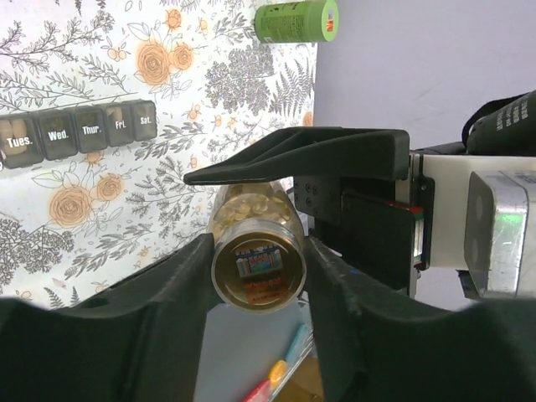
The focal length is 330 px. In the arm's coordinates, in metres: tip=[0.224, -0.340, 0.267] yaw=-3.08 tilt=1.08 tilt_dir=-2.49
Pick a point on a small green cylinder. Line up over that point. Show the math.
Small green cylinder: pixel (298, 21)
Spot straight below the gripper: (258, 243)
Error right in the image ≈ 0.318 m
Error up in the image ≈ 0.140 m
Image right, in the arm's axes = (cos(yaw), sin(yaw)) = (cos(-3.08), sin(-3.08)) = (-0.998, -0.062)
Image up, in the arm's axes = (-sin(yaw), cos(yaw)) = (0.062, -0.998)
Move = error right × image right + error up × image up = 0.318 × (-0.998, -0.062) + 0.140 × (0.062, -0.998) = (-0.309, -0.159) m
Goal = tip + move = (0.224, -0.340) + (-0.309, -0.159) = (-0.085, -0.499) m
Length of the move = √((-0.309)² + (-0.159)²) = 0.348 m
Lined up before the move (within 0.02 m)? 0.348 ≥ 0.02, so no
